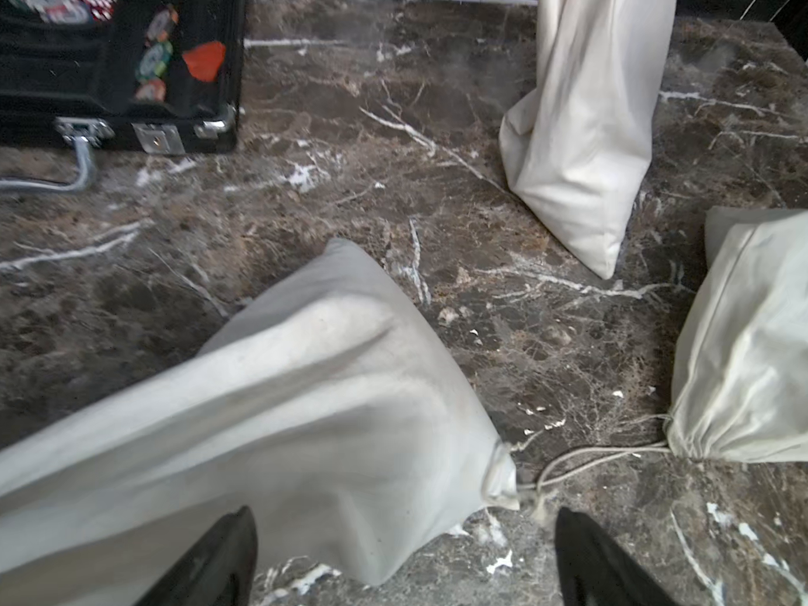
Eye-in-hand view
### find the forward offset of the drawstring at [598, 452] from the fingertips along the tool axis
Measured along the approach axis, the fingertips are short of the drawstring at [598, 452] by 138 millimeters.

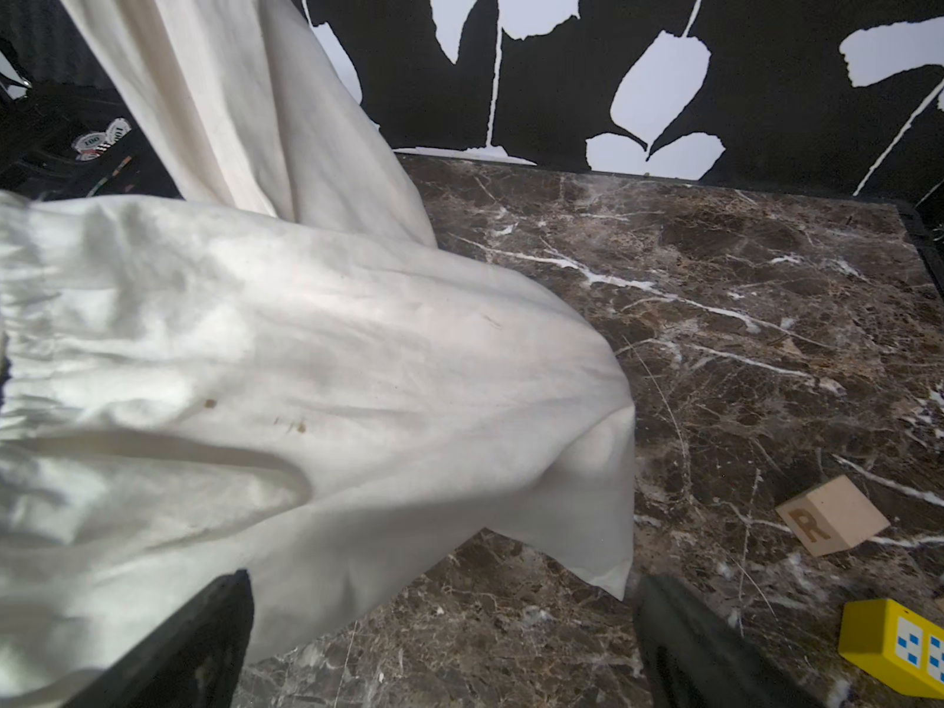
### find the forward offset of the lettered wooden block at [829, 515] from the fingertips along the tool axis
Measured along the approach axis, the fingertips are short of the lettered wooden block at [829, 515] by 107 millimeters.

